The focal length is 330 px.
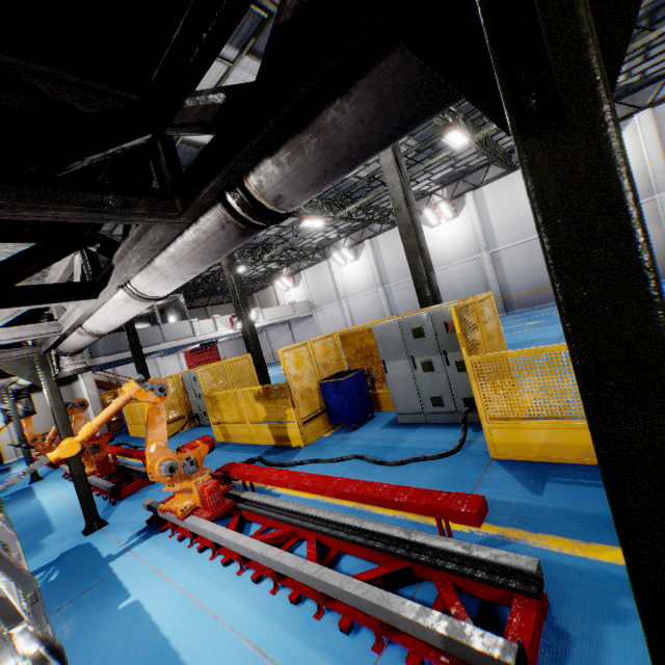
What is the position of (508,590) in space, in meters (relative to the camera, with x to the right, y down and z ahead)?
(1.30, 1.91, 2.46)

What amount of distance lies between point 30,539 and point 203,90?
29.3ft

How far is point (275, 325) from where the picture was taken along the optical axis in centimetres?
3550

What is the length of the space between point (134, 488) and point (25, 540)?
1956mm

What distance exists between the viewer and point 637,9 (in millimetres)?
773

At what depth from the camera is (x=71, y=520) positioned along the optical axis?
23.0ft

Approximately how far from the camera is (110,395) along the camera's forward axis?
60.6ft

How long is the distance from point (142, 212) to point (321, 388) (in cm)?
638

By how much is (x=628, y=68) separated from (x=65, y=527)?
2382cm

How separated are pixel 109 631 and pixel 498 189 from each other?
2357 cm

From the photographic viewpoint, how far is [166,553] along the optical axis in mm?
4695

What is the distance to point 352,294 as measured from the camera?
28250mm

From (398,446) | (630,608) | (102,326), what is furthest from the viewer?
(398,446)

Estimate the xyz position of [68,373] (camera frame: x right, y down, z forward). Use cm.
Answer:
(-492, 76, 619)

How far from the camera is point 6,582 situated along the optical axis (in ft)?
10.9

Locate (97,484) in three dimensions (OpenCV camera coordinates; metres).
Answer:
(-5.60, 3.62, 7.91)

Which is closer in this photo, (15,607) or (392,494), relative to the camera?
(15,607)

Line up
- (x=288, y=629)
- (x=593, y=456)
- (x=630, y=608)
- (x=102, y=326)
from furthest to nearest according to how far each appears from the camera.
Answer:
(x=102, y=326)
(x=593, y=456)
(x=288, y=629)
(x=630, y=608)

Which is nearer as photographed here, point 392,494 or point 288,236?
point 392,494

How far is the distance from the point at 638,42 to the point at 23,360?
1803 cm

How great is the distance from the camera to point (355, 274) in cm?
2762

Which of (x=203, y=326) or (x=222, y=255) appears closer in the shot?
(x=222, y=255)

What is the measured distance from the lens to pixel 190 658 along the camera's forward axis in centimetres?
292
